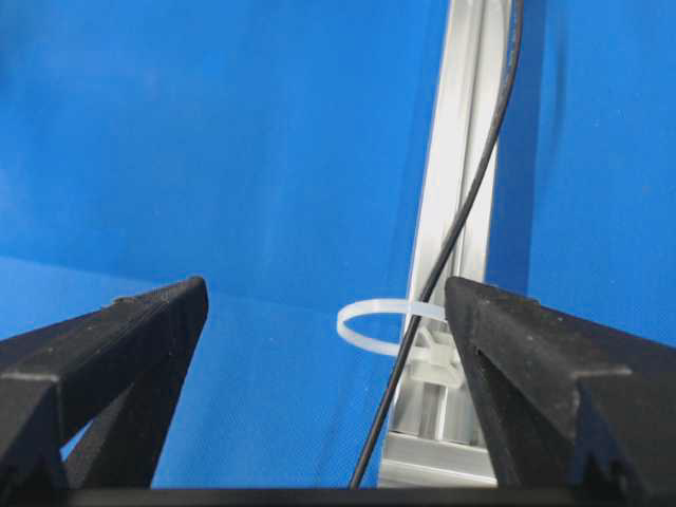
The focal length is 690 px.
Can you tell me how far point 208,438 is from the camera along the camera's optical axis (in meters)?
0.283

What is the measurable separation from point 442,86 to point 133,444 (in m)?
0.249

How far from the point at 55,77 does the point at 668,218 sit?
31.7 cm

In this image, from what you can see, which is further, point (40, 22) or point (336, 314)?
point (40, 22)

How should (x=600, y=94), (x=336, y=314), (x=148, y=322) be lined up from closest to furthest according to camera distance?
(x=148, y=322) → (x=336, y=314) → (x=600, y=94)

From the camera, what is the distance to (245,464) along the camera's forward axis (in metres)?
0.278

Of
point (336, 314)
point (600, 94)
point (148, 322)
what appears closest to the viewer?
point (148, 322)

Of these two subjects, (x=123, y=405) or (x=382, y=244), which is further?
(x=382, y=244)

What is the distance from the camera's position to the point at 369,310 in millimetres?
224

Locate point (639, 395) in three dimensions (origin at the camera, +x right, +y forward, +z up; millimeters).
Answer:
(37, 82, -16)

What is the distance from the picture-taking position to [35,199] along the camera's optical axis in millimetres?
335

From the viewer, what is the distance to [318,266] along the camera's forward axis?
1.031 ft

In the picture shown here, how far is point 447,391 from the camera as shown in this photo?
0.259 metres

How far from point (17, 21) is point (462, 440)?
0.329 meters

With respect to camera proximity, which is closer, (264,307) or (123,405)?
(123,405)

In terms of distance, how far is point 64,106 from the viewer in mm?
358

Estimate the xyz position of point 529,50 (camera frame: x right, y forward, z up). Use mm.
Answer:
(103, 362, 112)

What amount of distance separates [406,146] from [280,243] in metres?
0.080

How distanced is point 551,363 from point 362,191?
0.242 meters

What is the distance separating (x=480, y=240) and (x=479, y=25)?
0.119 meters

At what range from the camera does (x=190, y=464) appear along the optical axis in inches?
10.96

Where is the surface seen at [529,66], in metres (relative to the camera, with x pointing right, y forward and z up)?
(0.102, 0.357, 0.103)

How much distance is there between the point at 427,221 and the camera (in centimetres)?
29.0
